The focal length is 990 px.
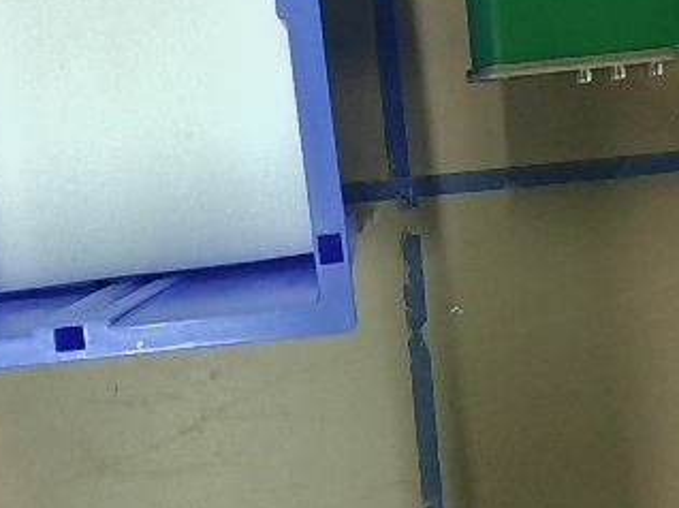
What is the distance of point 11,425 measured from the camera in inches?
19.55

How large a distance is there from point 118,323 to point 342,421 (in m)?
0.17

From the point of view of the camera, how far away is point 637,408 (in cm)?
48.0

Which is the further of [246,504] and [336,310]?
[246,504]

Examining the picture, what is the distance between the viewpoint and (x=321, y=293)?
0.35m

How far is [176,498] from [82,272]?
0.13 meters

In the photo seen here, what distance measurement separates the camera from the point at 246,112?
445 millimetres

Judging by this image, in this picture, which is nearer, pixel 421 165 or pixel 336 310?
pixel 336 310

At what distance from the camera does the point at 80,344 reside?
13.70 inches

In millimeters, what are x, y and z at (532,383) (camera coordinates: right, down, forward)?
(93, 63, 482)

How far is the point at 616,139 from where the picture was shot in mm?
468

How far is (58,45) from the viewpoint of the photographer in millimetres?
447

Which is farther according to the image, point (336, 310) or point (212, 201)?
point (212, 201)

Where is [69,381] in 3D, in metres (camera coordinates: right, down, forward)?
(-0.135, 0.064, 0.493)

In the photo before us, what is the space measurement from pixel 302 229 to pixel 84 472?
0.17m

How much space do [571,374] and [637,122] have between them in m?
0.12

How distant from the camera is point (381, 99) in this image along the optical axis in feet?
1.55

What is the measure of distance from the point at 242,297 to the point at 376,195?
11.5 cm

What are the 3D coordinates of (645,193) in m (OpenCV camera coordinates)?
(0.145, -0.029, 0.470)

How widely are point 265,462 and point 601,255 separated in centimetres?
19.2

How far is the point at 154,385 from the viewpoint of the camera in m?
0.49
